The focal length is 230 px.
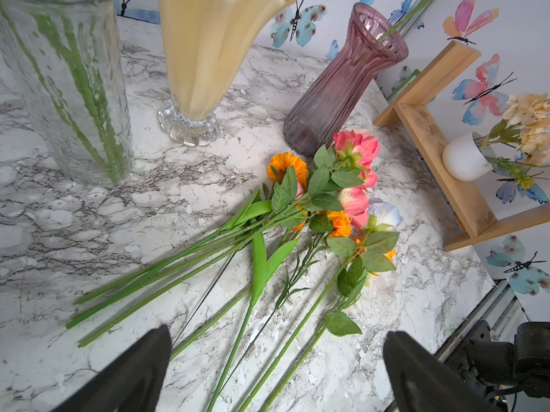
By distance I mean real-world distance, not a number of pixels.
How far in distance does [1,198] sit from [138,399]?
0.298 meters

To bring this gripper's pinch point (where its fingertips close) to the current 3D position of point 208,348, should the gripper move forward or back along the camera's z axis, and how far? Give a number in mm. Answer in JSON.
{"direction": "forward", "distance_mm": 172}

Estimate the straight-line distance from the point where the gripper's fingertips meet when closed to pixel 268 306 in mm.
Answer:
237

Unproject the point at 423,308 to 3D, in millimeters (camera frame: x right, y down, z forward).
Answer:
(288, 186, 442)

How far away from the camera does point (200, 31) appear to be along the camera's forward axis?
217mm

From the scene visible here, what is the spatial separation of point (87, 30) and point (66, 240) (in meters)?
0.201

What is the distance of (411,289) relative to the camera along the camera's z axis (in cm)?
45.0

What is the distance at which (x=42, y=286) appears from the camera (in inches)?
9.01

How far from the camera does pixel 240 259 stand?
327 mm

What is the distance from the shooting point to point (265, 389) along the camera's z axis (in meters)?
0.275

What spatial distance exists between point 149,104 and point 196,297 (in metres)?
0.287

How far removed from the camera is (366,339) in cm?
36.2

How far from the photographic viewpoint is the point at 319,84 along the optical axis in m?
0.384

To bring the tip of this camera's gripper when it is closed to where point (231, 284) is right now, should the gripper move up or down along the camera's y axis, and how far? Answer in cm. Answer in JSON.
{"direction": "down", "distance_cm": 4.6}

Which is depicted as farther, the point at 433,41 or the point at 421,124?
the point at 433,41

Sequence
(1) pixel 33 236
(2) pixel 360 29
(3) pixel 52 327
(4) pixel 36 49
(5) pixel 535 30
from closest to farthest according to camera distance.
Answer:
(4) pixel 36 49 → (3) pixel 52 327 → (1) pixel 33 236 → (2) pixel 360 29 → (5) pixel 535 30

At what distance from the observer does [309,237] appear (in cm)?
38.7

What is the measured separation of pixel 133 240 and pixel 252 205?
0.153 meters

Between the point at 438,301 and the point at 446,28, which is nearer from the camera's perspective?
the point at 438,301

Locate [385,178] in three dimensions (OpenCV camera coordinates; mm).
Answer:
(273, -62, 569)

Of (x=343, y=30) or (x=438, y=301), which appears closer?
(x=438, y=301)

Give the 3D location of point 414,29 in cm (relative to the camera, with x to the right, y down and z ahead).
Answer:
(41.7, -49.2, 69.4)

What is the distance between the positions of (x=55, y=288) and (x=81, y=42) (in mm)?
216

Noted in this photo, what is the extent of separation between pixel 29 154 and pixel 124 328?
219 mm

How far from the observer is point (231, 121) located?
43.0 cm

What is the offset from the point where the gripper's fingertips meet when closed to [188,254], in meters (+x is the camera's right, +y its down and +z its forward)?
(-0.109, 0.006, 0.195)

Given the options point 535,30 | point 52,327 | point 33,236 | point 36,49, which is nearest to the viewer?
point 36,49
